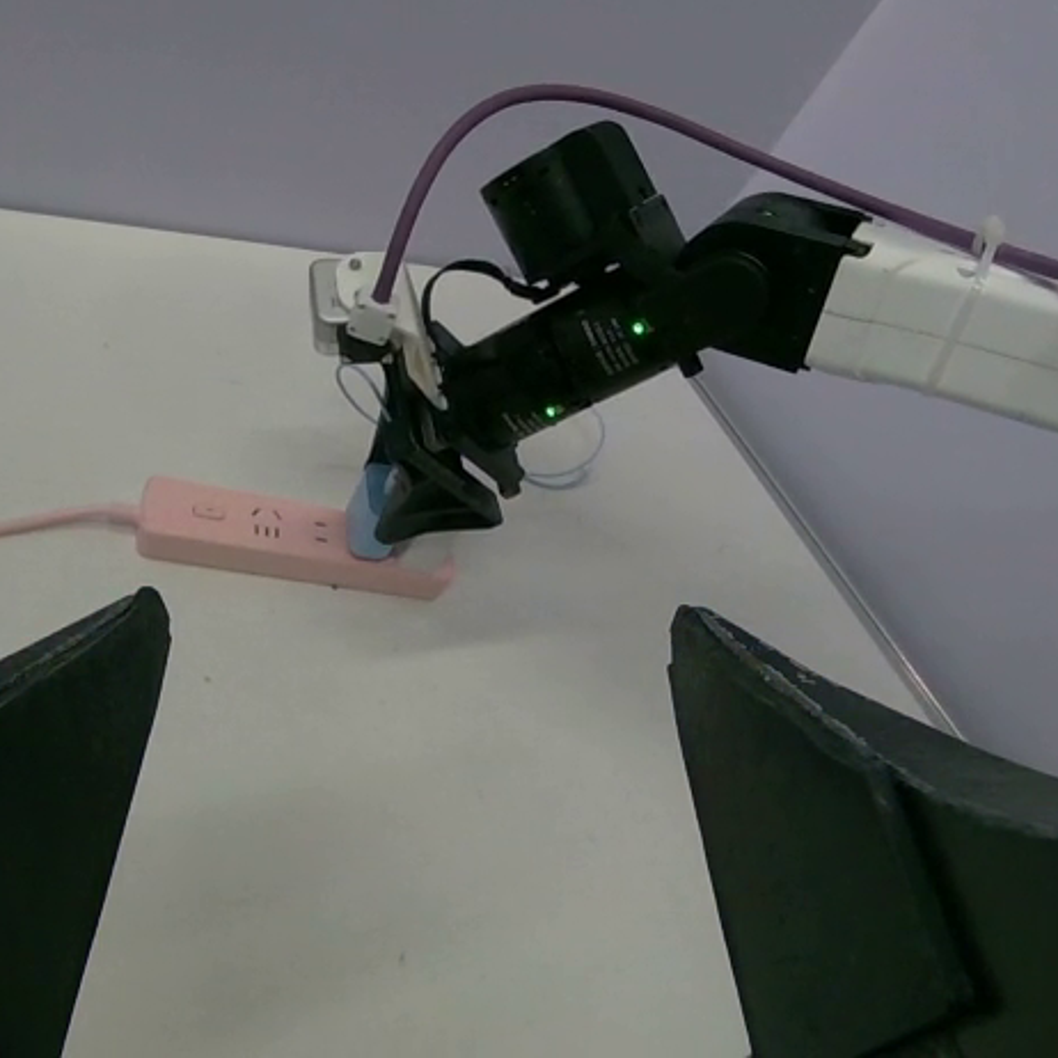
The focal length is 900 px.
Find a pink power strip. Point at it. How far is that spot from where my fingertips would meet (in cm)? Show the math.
Where the fingertips would meet: at (416, 621), depth ≈ 14.9 cm
Pink power strip: at (198, 525), depth ≈ 53.3 cm
Forward = object depth - fingertip depth = 53.3 - 14.9 = 38.4 cm
Right of the fingertips ≈ -14.5 cm
Down from the fingertips ≈ -1.1 cm
Distance = √(forward² + right² + down²) = √(38.4² + (-14.5)² + (-1.1)²) = 41.1 cm
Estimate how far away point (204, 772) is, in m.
0.466
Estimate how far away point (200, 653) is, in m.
0.510
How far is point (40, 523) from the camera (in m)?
0.517
